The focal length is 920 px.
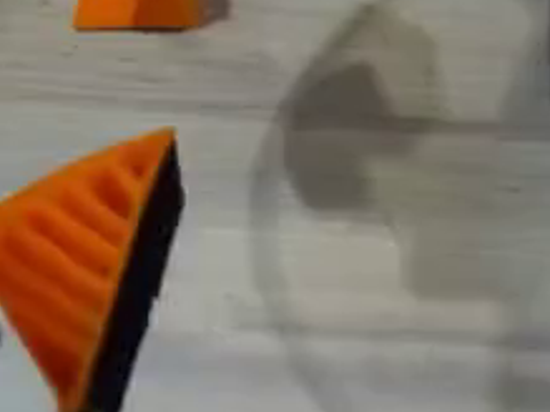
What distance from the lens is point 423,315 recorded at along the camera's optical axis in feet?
1.277

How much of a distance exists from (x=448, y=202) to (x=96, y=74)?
0.514 ft

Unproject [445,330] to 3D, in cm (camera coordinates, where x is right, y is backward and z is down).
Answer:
(7.2, -38.9, 5.2)

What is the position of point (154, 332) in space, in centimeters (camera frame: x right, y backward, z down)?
(-5.0, -40.9, 5.3)

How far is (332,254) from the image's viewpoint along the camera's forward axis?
39.1 cm

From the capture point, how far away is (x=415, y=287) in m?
0.388

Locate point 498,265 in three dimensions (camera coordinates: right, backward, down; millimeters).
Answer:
(93, -380, 25)

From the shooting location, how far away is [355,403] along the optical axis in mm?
401

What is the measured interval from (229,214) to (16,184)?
92mm

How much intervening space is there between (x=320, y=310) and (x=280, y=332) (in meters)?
0.020

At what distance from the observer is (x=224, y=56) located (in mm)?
383

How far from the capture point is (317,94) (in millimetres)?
379

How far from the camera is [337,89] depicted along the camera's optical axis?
0.378m

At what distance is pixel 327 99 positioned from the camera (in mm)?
379

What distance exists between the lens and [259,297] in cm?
39.9

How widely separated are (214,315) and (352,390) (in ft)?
0.219

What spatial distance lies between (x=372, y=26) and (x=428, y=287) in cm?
11.2
